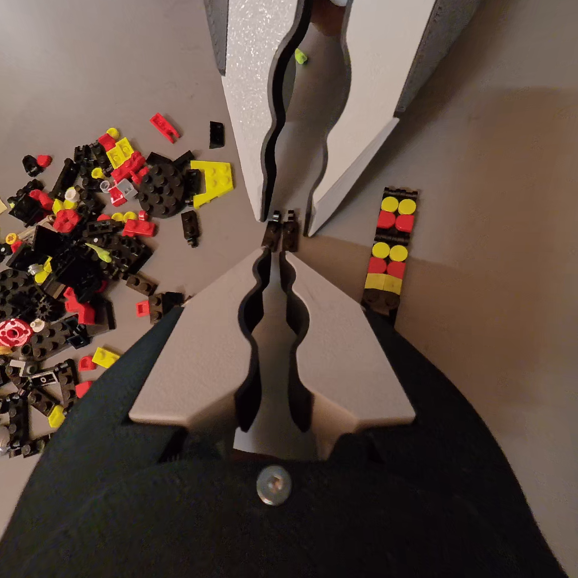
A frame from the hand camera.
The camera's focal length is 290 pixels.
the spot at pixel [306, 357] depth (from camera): 0.080 metres
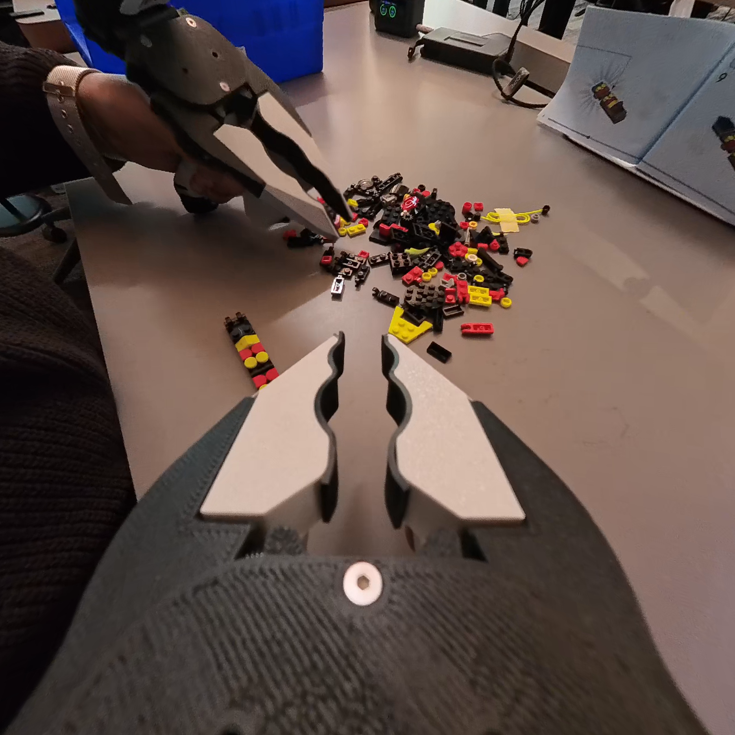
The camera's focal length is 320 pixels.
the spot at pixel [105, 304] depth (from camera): 0.244 metres
